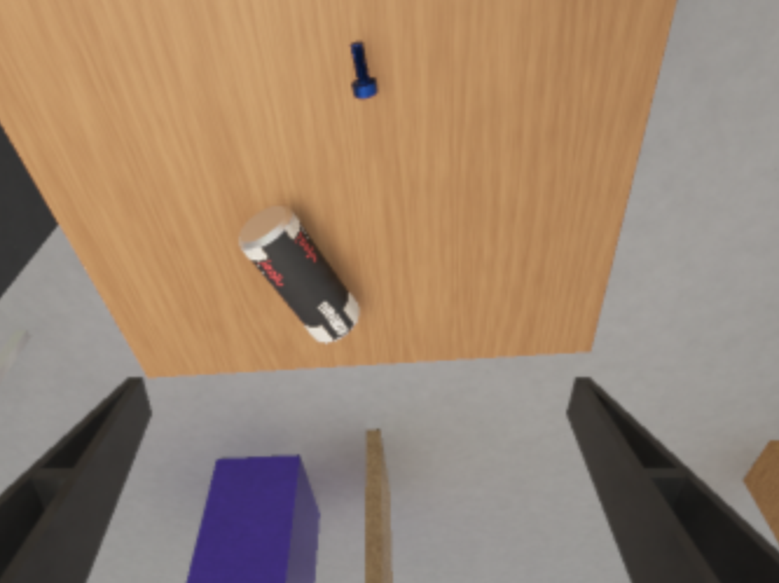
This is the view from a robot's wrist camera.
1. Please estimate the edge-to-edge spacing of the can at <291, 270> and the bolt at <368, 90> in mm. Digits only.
111
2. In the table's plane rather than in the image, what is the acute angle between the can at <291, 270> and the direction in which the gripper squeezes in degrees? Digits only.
63
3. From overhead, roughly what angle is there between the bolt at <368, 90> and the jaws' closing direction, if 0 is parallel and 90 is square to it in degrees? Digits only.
79
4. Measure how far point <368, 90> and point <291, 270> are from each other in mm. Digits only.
160
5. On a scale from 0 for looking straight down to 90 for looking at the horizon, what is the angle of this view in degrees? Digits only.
44
